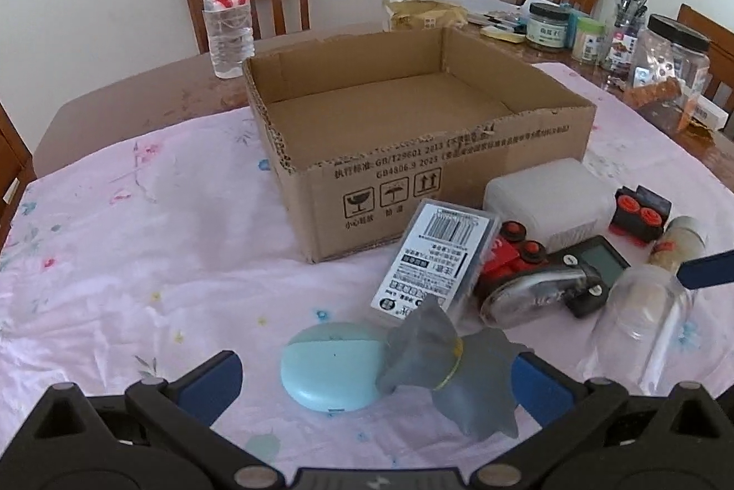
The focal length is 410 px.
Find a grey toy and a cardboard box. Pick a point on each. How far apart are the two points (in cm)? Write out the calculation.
Grey toy: pixel (466, 374), depth: about 17.8 cm
Cardboard box: pixel (371, 125), depth: about 38.4 cm
Difference in the image plane: about 18.4 cm
Depth difference = 38.4 - 17.8 = 20.6 cm
Total distance = sqrt(difference in the image plane^2 + depth difference^2) = sqrt(18.4^2 + 20.6^2) = 27.6 cm
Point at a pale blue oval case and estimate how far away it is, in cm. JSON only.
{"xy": [331, 364], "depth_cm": 20.1}
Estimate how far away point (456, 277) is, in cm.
23.0
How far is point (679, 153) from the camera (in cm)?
39.3
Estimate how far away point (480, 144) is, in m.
0.262
